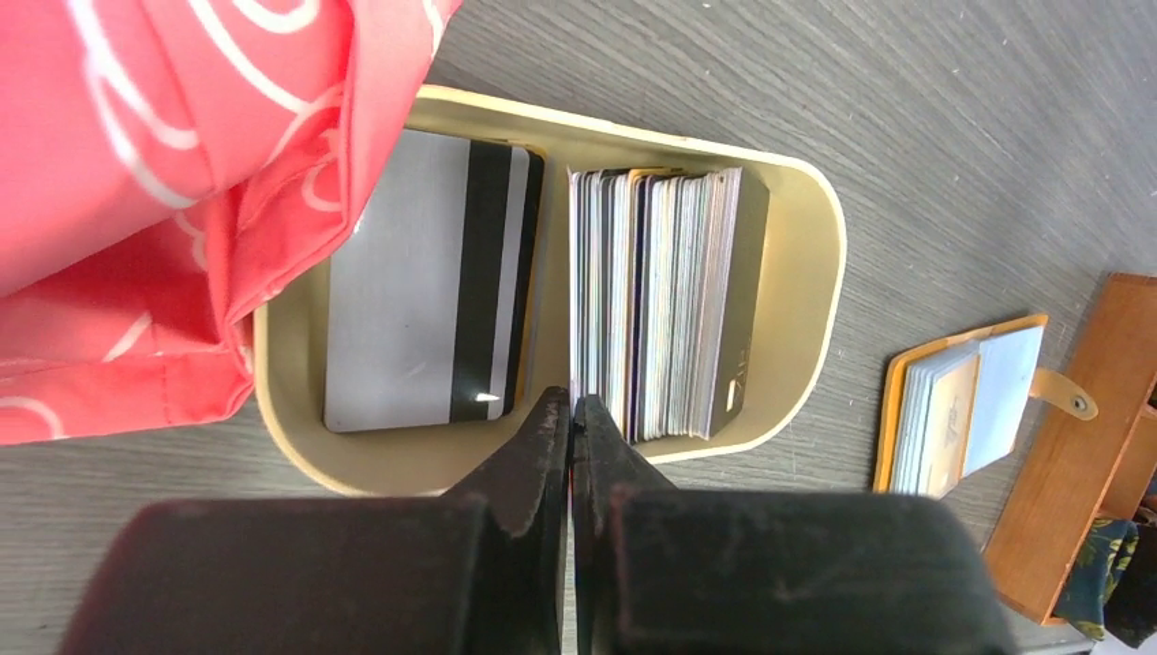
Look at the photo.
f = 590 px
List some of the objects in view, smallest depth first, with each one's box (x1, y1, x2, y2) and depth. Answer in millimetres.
- red patterned cloth: [0, 0, 460, 445], 80 mm
- beige plastic tray: [255, 86, 846, 495], 218 mm
- orange card holder: [873, 314, 1098, 493], 396 mm

